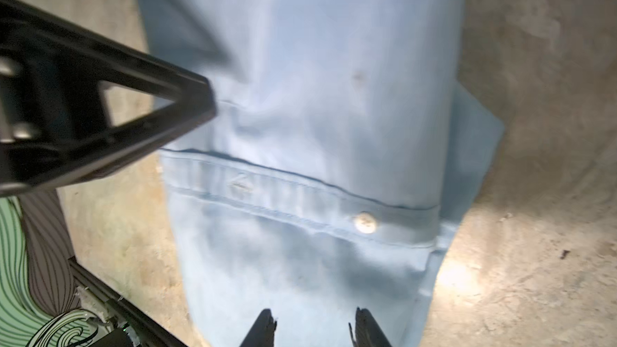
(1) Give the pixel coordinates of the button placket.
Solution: (364, 222)
